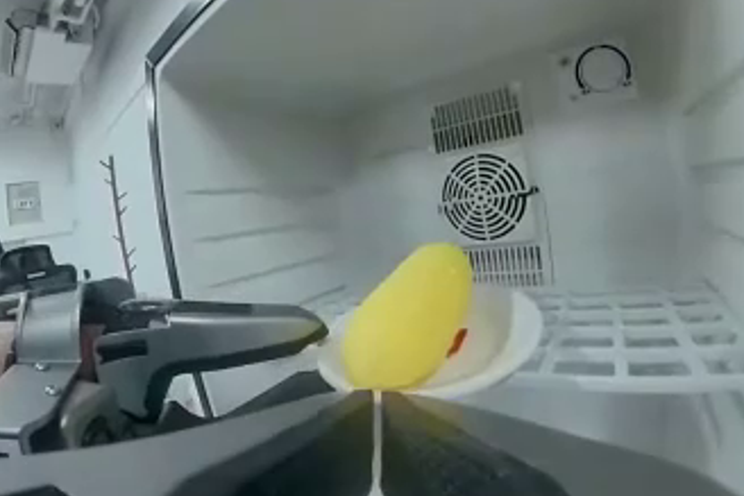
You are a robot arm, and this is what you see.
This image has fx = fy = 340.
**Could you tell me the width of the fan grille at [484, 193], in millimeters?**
83

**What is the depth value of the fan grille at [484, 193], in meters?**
0.307

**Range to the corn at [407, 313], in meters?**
0.142

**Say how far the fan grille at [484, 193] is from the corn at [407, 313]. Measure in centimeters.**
19.7

